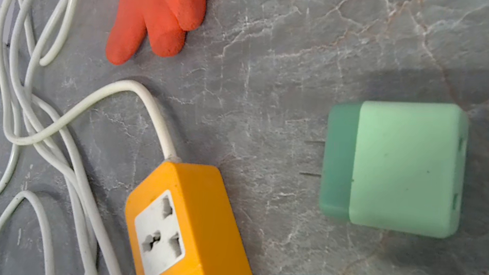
Measured across, the green adapter at x=395, y=145 comes to 4.7 cm.
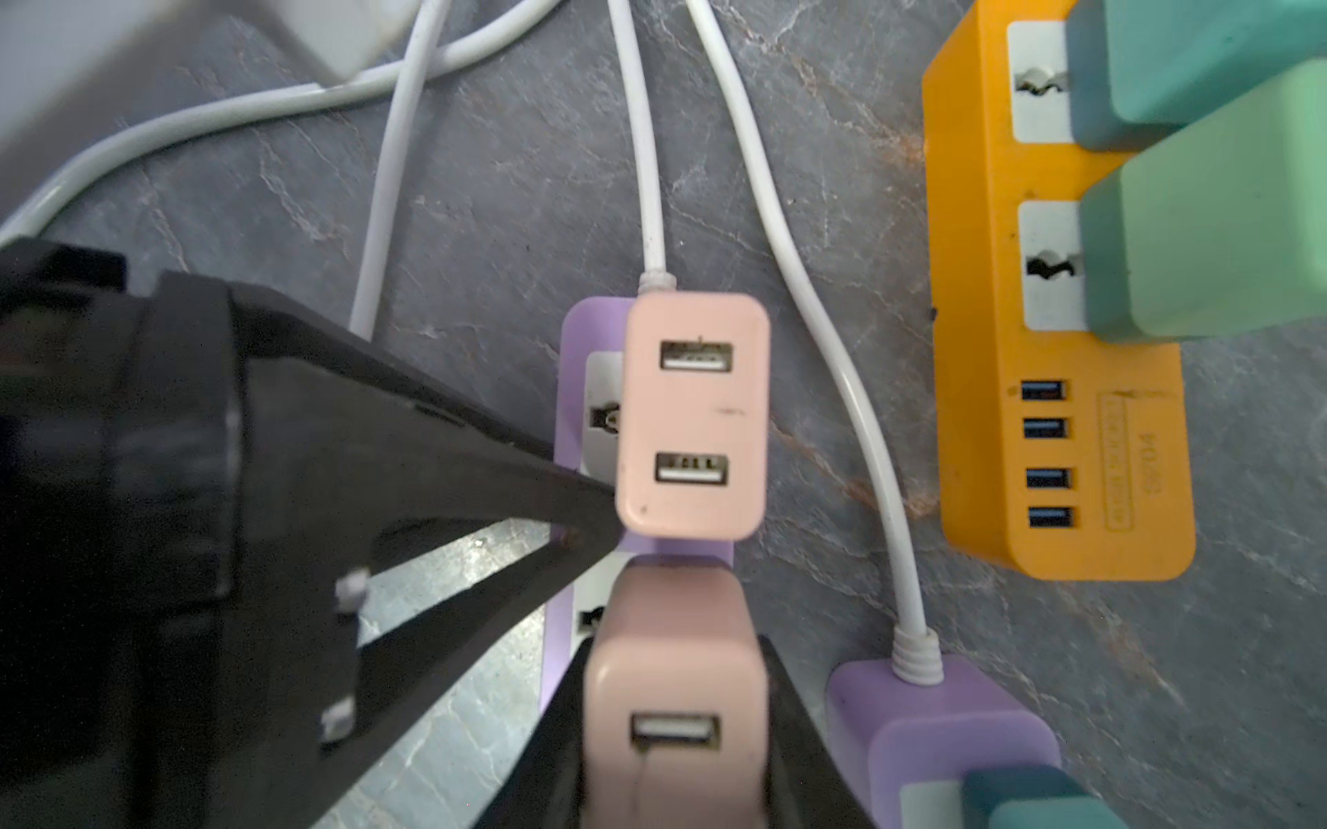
Measured across, the plug at x=693, y=430 comes to 2.5 cm.
